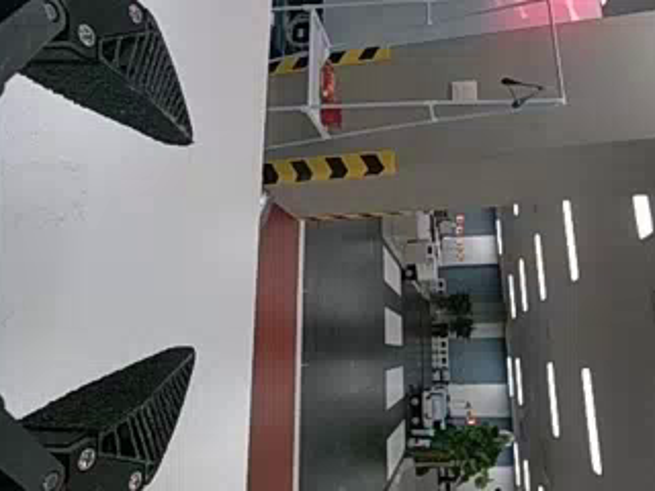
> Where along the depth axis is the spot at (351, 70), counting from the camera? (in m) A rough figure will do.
Approximately 2.4 m.
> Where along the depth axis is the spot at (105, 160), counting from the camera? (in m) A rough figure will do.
Approximately 0.4 m.
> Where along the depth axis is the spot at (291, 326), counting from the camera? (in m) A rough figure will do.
Approximately 3.1 m.
